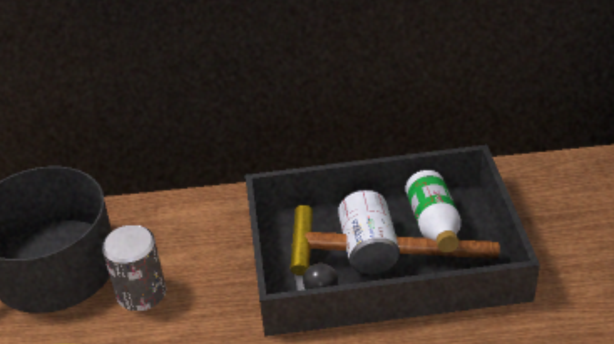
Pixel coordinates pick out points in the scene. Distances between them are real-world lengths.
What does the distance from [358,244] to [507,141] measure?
0.746 m

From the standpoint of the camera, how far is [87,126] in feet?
5.902

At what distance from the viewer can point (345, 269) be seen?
1.341 metres

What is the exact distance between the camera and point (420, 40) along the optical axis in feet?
5.715

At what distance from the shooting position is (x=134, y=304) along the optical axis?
4.234 feet

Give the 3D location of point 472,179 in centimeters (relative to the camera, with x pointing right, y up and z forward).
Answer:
(26.4, -1.2, 145.9)

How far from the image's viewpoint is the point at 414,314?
126.7 cm

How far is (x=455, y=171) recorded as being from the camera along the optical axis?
1.442 m

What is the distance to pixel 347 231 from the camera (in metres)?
1.325

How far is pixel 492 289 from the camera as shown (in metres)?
1.253

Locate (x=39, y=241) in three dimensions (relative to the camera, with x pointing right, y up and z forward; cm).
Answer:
(-42.3, -11.0, 142.1)

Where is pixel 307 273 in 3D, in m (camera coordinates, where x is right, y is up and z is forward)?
(0.000, -0.141, 1.261)

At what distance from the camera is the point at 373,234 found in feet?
4.230
